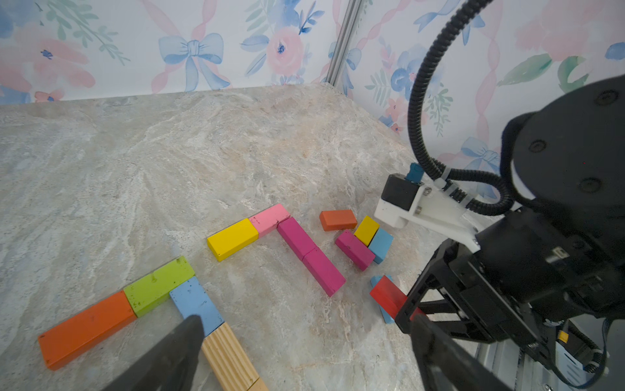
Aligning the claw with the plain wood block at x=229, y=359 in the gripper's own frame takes 73mm left and 130mm down.
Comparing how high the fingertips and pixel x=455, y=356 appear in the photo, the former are higher.
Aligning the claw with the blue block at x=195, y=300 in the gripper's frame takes 116mm left and 103mm down.
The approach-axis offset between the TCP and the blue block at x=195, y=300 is 96mm.
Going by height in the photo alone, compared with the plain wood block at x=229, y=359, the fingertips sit higher.
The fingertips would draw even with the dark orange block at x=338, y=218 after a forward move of 243mm.
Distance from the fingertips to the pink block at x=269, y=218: 233mm.
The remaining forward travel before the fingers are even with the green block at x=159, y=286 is 101mm.
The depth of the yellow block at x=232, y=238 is 283mm.
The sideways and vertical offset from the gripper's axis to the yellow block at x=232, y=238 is 98mm left and 83mm down.
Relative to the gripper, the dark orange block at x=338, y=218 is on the right.
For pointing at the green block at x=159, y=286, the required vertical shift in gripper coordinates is down.
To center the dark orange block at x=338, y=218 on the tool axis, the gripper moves 50mm right and 101mm down.
